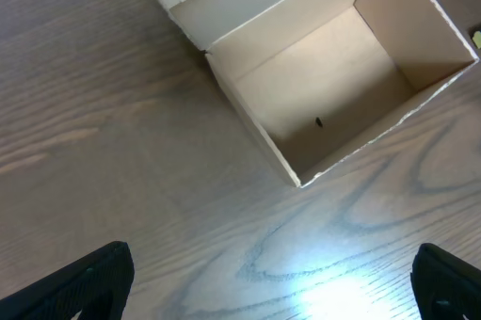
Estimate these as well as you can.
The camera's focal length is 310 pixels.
Operator: Please report the left/right offset of the box at 335,53 from the gripper. [m]
Robot: 0.077 meters right
Operator: Give the depth of the box at 335,53 relative to the camera. [m]
Robot: Approximately 0.358 meters
Operator: wrist camera: gripper needs up or down to point at the box at 335,53?
Robot: Up
